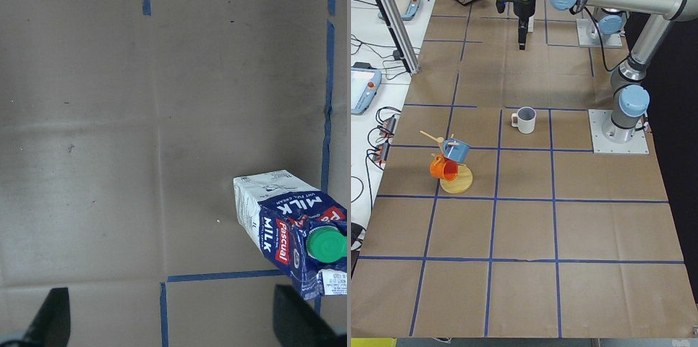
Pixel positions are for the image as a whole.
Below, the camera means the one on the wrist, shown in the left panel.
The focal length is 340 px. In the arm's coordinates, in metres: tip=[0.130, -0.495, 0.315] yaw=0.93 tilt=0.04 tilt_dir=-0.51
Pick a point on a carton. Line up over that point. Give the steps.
Carton: pixel (294, 230)
Spot straight below the gripper: (153, 183)
Offset right in the picture ≈ 0.123 m
Offset up in the picture ≈ -0.017 m
Picture right, in the arm's axes = (cos(yaw), sin(yaw)) = (cos(0.93), sin(0.93)) = (0.598, 0.802)
Picture up, in the arm's axes = (-sin(yaw), cos(yaw)) = (-0.802, 0.598)
Move = offset right × picture right + offset up × picture up = 0.123 × (0.598, 0.802) + (-0.017) × (-0.802, 0.598) = (0.087, 0.088) m
Goal = tip + move = (0.130, -0.495) + (0.087, 0.088) = (0.217, -0.407) m
Distance to move = √(0.087² + 0.088²) = 0.124 m
Lined up before moving (within 0.02 m)? 0.124 ≥ 0.02, so no
